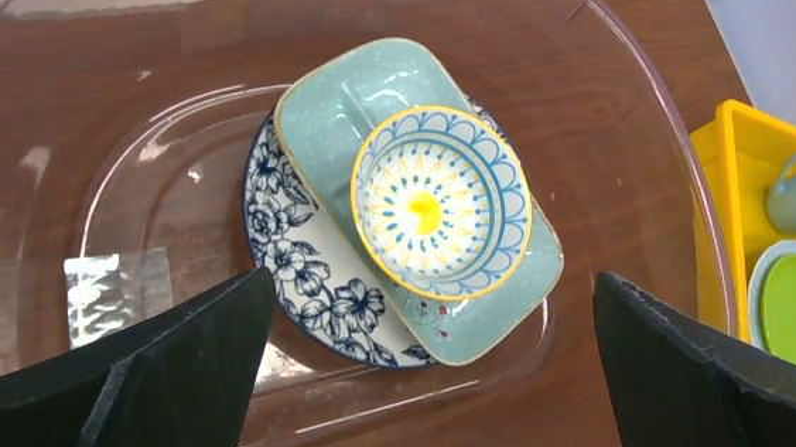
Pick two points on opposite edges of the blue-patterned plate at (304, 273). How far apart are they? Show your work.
True size ≈ 14.7 cm
Opposite edges: (246, 169), (380, 366)
Size in the image = √((380 - 246)² + (366 - 169)²) = 238 px
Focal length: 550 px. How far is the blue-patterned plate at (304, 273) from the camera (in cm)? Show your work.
Depth = focal length · true size / size in the image = 550 · 14.7 / 238 = 34.0 cm
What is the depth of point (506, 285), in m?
0.395
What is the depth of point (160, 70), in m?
0.350
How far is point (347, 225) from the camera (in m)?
0.357
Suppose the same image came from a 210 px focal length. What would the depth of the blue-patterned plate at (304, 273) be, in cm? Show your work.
Depth = focal length · true size / size in the image = 210 · 14.7 / 238 = 13.0 cm
